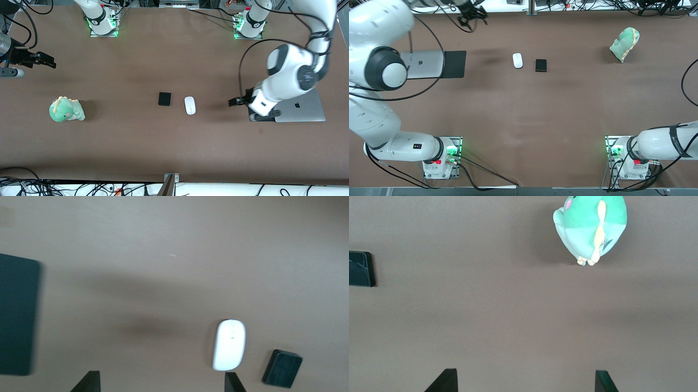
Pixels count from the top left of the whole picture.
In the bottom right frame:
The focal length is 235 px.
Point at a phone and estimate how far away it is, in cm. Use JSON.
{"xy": [359, 268], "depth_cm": 54.8}
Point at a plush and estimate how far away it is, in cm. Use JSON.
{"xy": [591, 218], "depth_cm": 35.0}
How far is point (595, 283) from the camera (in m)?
0.561
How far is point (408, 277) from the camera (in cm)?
56.6
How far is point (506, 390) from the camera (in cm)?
65.0
